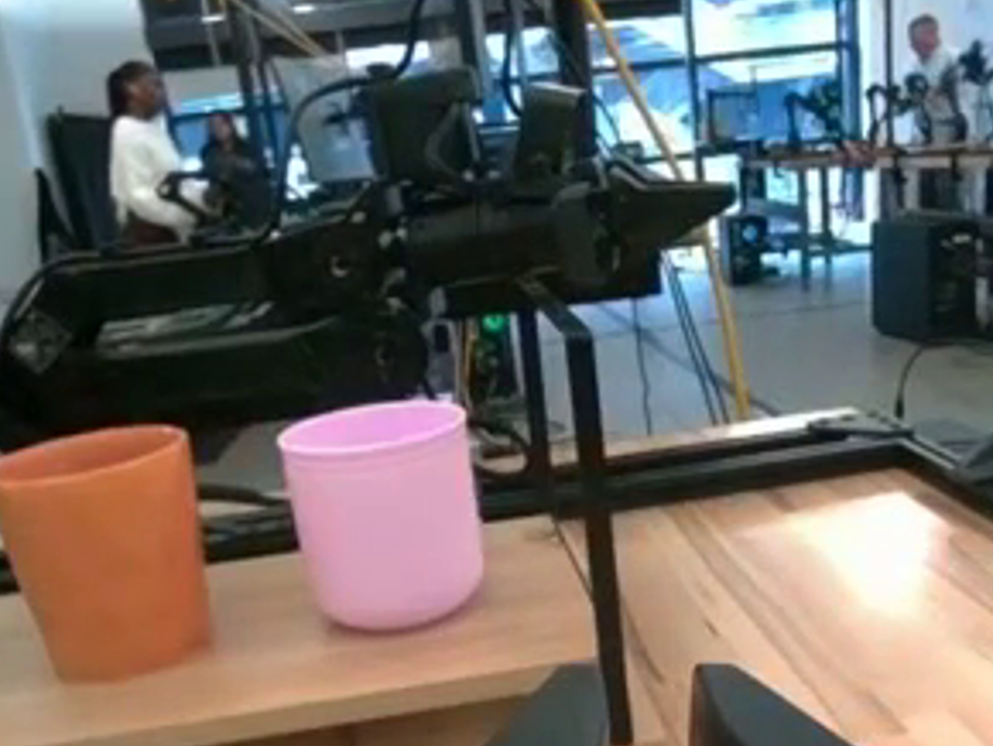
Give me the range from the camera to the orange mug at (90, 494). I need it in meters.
Roughly 0.455 meters

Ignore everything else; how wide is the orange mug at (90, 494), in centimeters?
Roughly 7.9 centimeters

